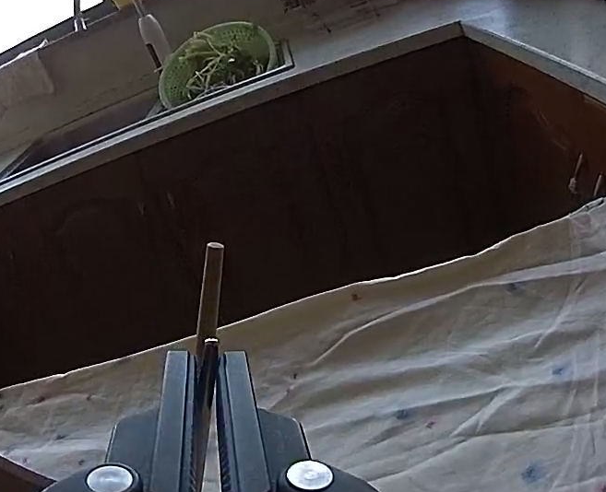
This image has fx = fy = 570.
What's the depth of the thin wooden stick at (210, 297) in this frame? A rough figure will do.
Roughly 14 cm.

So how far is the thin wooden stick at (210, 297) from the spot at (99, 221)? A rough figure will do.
Close to 113 cm.

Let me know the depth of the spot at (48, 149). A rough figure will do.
Close to 146 cm.

